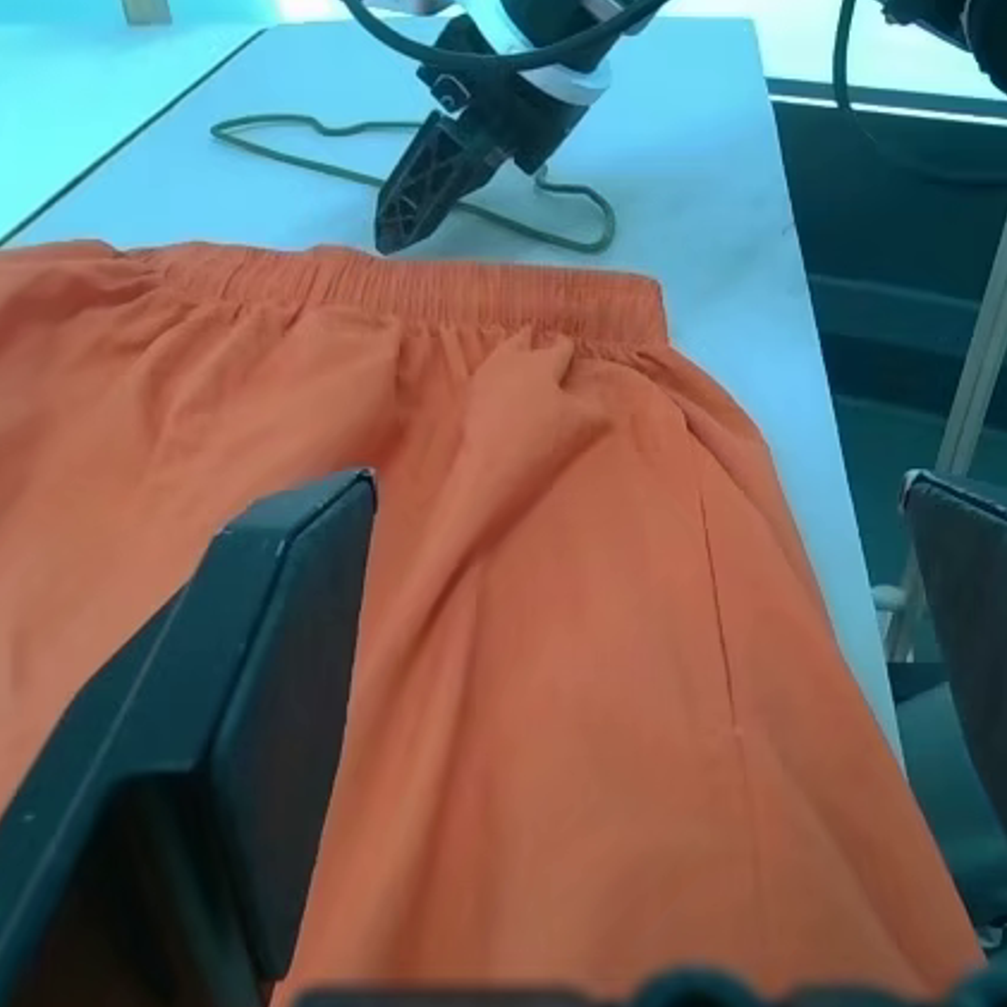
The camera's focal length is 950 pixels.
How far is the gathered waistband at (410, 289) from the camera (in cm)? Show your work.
Physical span ~ 20.1 cm
Edge pixels: (155, 266), (662, 313)
Span in pixels = sqrt((662 - 155)**2 + (313 - 266)**2) = 509 px
Depth = focal length * physical span / span in pixels = 950 * 20.1 / 509 = 37.5 cm
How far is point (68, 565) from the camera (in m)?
0.263
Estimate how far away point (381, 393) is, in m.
0.302
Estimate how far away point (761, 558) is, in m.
0.258
